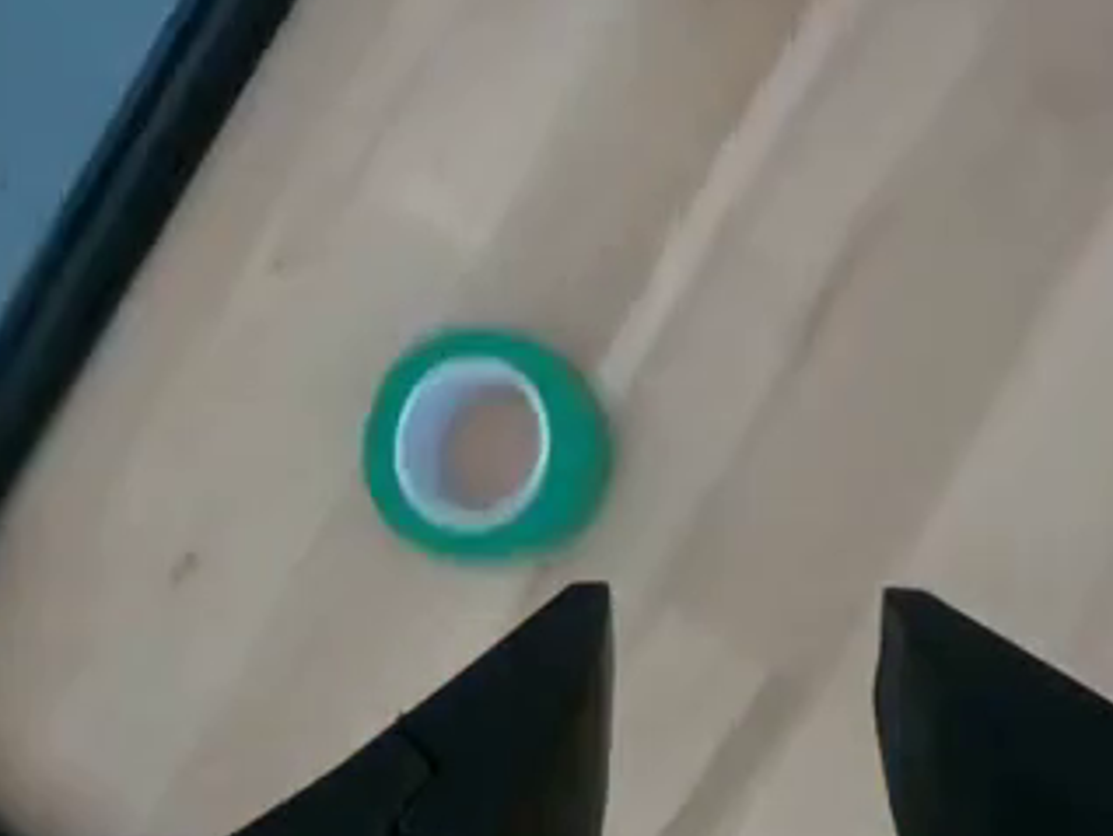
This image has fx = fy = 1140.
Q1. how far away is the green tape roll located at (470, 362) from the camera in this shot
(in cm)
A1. 29.0 centimetres.

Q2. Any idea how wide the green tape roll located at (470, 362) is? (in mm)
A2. 63 millimetres.

